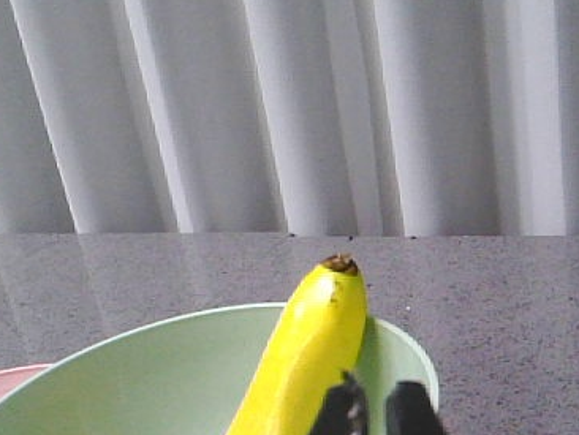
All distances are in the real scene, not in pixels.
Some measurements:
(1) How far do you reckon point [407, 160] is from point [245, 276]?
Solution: 184 millimetres
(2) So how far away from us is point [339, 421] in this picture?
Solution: 98 millimetres
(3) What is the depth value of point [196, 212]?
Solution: 857 millimetres
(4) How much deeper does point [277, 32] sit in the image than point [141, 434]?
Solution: 322 millimetres
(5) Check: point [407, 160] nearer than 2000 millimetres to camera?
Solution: yes
